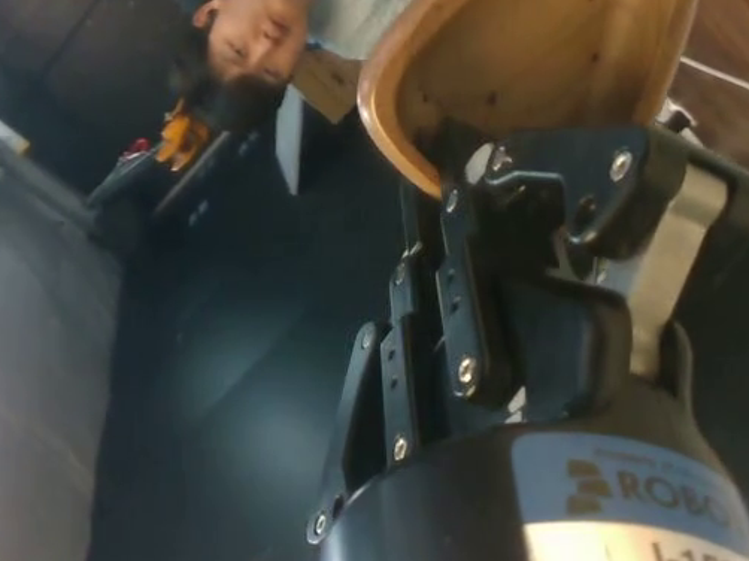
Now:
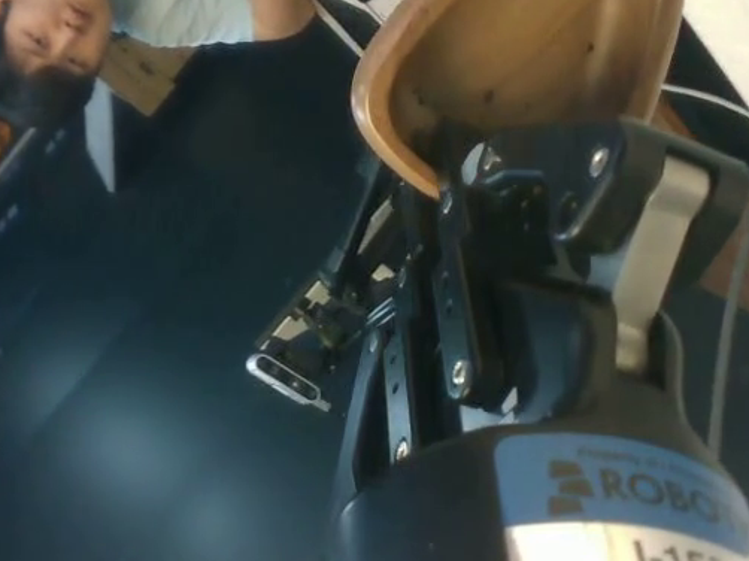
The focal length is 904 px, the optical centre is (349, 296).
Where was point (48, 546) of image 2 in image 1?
[205, 526]
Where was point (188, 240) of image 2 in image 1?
[361, 247]
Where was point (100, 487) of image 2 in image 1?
[257, 476]
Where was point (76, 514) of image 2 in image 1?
[233, 499]
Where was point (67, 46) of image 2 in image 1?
[264, 57]
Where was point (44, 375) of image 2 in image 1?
[216, 363]
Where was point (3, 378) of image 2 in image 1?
[180, 362]
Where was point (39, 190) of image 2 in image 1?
[228, 188]
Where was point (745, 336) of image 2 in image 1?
out of view
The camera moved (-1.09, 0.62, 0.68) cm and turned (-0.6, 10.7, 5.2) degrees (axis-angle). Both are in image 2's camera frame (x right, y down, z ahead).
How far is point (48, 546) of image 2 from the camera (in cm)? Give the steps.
In image 1: (205, 526)
Lens distortion: small
Corrected for the turn = (205, 526) rotated by (0.6, -10.7, -5.2) degrees = (48, 547)
Disparity in y = 547 − 546 = 1 px, too small to triangulate
Depth ≈ 217.3 cm
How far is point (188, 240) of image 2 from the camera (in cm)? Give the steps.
In image 1: (361, 247)
Lens distortion: small
Corrected for the turn = (361, 247) rotated by (0.6, -10.7, -5.2) degrees = (186, 244)
Disparity in y = 244 − 240 = 4 px, too small to triangulate
Depth ≈ 247.0 cm
